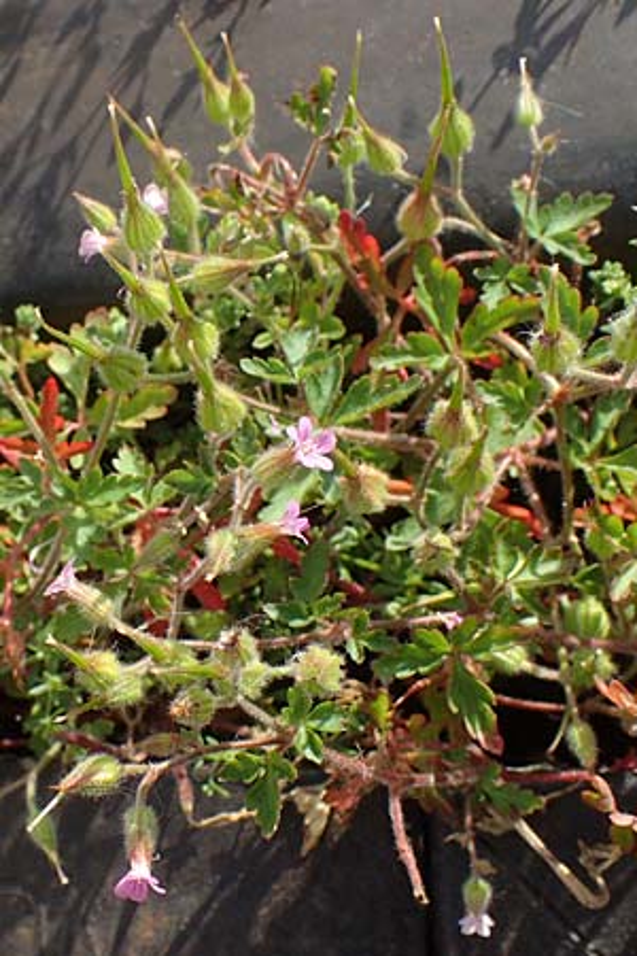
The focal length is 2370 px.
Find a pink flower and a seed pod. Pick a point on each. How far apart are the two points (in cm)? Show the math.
Pink flower: pixel (476, 908), depth ≈ 43.3 cm
Seed pod: pixel (209, 83), depth ≈ 44.9 cm
Gap in the image plane ≈ 16.1 cm
Depth gap = 44.9 − 43.3 = 1.6 cm
Straight-line distance = √(gap in the image plane² + depth gap²) = √(16.1² + 1.6²) = 16.2 cm
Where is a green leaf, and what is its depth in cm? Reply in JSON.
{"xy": [372, 398], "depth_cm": 41.7}
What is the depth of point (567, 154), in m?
0.49
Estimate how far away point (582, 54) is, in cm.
50.1
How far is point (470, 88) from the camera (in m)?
0.50
